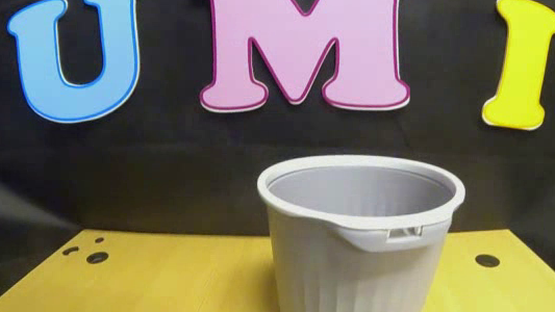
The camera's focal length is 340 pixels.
### For this image, determine the depth of the spot at pixel [231, 15]. Give it in cm.
50 cm, roughly.

### For this image, determine the depth of the spot at pixel [168, 135]. Give it in cm.
58 cm, roughly.

### For this image, determine the depth of the spot at pixel [337, 63]. Give it in cm.
51 cm, roughly.

